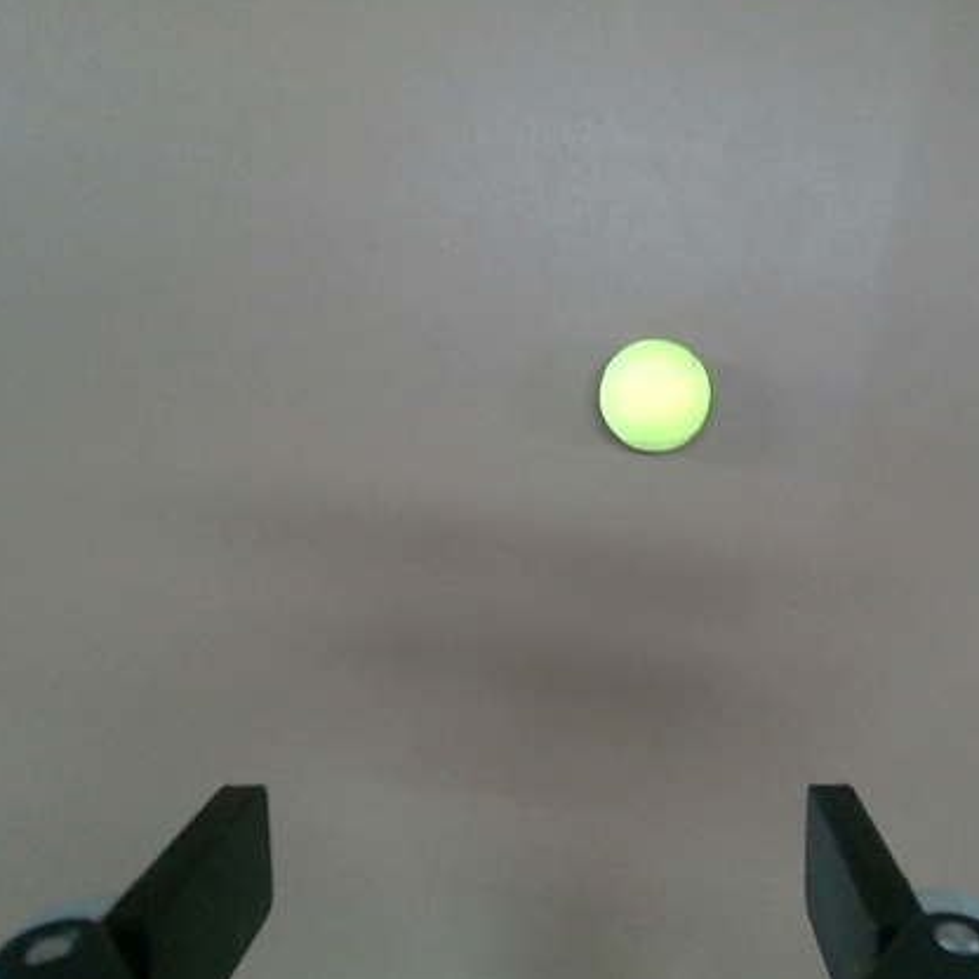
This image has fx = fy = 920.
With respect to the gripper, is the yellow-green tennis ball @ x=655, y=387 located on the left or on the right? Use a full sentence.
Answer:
Horizontally, the yellow-green tennis ball @ x=655, y=387 is offset from the gripper to the right.
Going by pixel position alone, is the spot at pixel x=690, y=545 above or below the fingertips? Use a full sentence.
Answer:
The spot at pixel x=690, y=545 appears above the fingertips in the shot.
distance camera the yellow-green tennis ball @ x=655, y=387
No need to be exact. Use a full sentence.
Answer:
By my estimate, the yellow-green tennis ball @ x=655, y=387 is 53 centimetres from the camera.
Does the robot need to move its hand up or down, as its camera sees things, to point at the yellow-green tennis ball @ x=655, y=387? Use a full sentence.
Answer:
To aim directly at the yellow-green tennis ball @ x=655, y=387, the end effector must shift, in its own camera frame, up.
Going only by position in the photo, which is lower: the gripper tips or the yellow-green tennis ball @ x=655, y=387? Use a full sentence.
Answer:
The gripper tips are lower in the photo.
